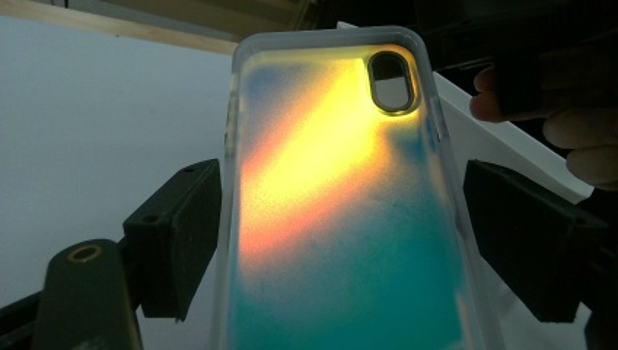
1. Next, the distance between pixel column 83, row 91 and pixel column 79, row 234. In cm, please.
Estimated: 13.1 cm.
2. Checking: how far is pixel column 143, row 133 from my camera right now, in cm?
22.0 cm or so.
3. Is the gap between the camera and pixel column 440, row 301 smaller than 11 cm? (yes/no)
yes
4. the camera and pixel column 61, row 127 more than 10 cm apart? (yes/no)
yes
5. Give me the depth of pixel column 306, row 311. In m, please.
Roughly 0.074 m.
